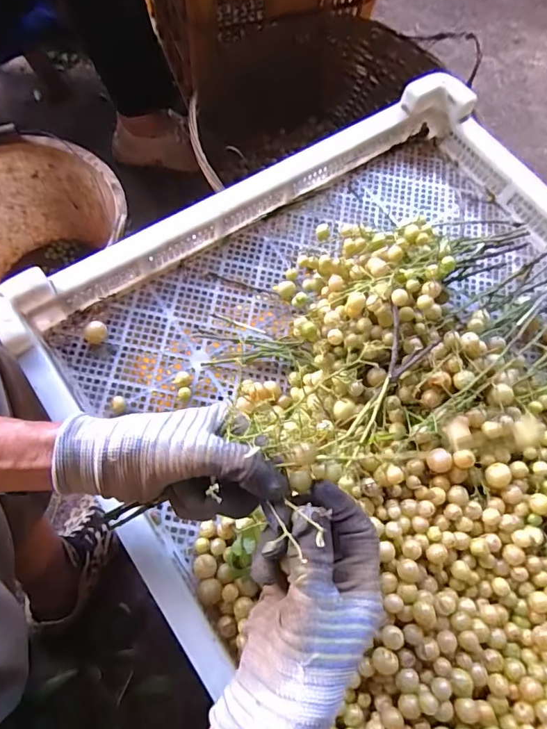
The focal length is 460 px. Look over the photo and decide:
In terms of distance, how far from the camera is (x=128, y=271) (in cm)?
48.4

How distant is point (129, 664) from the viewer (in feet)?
2.054

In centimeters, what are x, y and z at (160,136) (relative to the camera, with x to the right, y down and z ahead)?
(-24.3, -47.6, 99.0)

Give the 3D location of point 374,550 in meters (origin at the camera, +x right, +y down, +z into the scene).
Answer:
(0.063, 0.119, 0.293)

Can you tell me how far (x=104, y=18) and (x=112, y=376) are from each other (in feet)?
3.302

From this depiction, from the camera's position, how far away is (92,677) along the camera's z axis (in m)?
0.610

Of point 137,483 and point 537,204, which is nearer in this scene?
point 137,483

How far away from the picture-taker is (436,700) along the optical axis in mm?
355

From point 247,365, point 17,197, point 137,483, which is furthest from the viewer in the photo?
point 17,197

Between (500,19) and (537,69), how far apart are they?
0.201m

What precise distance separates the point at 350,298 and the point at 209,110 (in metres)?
0.823

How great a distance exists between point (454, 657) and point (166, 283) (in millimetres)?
444

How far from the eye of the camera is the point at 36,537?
0.513 m

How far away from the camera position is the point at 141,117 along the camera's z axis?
3.146 ft

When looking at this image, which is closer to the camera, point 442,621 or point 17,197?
point 442,621

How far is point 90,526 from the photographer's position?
0.632m

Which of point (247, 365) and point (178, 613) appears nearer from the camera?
point (178, 613)

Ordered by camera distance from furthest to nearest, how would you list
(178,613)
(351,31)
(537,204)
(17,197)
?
1. (351,31)
2. (17,197)
3. (537,204)
4. (178,613)

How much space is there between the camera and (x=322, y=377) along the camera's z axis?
1.512 feet

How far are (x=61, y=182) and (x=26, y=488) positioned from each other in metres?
0.672

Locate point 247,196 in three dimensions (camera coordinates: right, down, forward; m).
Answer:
(-0.032, -0.183, 0.522)

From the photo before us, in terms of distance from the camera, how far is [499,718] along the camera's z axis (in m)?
0.370

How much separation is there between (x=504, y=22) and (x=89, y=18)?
1092 mm
